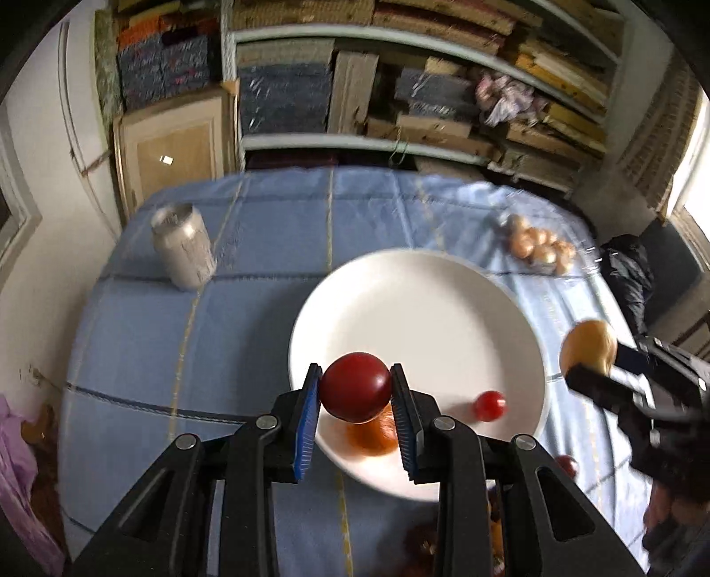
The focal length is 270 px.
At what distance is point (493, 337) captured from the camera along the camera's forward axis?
0.905ft

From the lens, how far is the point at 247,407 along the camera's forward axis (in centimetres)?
21.8

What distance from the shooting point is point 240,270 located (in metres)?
0.307

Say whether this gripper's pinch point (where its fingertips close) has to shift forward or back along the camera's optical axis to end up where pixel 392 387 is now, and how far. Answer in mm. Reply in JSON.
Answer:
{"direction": "back", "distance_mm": 25}

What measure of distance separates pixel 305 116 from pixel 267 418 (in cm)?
122.6

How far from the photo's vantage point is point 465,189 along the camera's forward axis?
46.0 cm

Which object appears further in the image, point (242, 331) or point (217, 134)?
point (217, 134)

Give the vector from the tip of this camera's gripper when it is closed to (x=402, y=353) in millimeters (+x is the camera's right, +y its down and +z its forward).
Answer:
(45, 15, 129)

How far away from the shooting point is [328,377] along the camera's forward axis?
107 millimetres

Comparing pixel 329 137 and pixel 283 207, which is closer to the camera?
pixel 283 207

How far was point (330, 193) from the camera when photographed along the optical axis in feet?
1.346

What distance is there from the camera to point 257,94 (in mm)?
831

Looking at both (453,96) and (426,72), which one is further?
(453,96)

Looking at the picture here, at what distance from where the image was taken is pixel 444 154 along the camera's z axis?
1077 millimetres

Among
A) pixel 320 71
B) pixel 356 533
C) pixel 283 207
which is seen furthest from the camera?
pixel 320 71

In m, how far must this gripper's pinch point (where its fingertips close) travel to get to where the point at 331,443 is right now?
0.090

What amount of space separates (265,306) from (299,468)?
0.234 metres

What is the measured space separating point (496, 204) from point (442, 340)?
0.346m

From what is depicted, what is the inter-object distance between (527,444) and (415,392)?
45 millimetres

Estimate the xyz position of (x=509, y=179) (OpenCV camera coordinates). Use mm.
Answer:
(768, -618, 1118)

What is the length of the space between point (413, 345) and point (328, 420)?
0.373 ft

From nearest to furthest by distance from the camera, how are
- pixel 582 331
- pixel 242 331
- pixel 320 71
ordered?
pixel 582 331, pixel 242 331, pixel 320 71

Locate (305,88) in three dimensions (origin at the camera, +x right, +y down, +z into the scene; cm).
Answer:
(-21.0, -87.3, 85.1)

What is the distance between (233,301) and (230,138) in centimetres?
96.0

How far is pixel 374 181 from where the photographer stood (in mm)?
439

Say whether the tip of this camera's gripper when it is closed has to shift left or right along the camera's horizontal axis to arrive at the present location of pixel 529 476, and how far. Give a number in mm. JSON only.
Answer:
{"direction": "right", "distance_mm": 46}

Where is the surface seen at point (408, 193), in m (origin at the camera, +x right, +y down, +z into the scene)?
(0.088, -0.183, 0.428)
